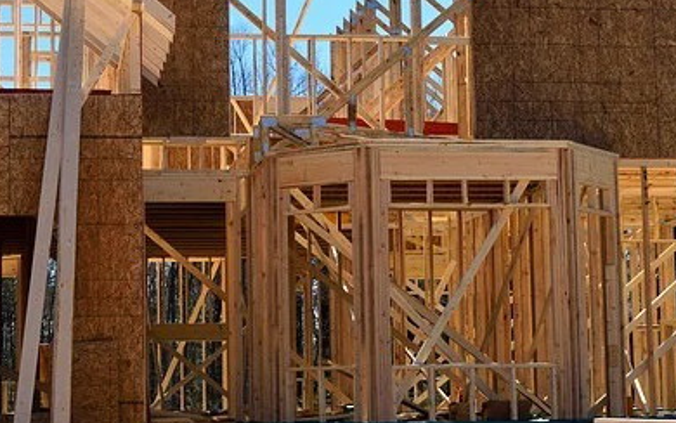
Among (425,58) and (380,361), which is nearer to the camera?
(380,361)

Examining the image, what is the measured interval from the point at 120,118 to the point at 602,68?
7.87 m

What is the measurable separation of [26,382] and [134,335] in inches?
55.1

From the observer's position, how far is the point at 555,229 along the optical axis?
16636mm

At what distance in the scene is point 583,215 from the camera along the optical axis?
1706 cm

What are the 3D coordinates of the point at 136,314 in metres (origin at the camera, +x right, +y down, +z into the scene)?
(-2.02, 1.03, 14.30)

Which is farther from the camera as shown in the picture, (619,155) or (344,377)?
(344,377)

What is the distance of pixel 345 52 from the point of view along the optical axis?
22539 millimetres

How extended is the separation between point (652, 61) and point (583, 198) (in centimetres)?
346

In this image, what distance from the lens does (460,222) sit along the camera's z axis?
66.6 feet

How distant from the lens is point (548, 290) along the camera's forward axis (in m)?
16.9

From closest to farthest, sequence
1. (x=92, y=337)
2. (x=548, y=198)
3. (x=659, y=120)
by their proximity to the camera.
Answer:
(x=92, y=337), (x=548, y=198), (x=659, y=120)

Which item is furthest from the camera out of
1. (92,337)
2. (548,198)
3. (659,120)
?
(659,120)

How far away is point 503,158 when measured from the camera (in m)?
16.6

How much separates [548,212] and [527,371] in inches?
164

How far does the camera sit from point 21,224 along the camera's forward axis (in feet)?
61.3

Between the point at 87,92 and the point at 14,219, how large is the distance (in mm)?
4770

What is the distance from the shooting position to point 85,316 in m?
14.2

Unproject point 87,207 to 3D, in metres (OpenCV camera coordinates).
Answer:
(-2.52, -0.04, 14.36)

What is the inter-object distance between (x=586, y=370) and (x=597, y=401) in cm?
170

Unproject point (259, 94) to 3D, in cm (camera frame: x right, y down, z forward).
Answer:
(-117, -173, 2125)

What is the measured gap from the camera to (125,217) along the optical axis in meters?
14.3

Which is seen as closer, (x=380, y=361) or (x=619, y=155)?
(x=380, y=361)
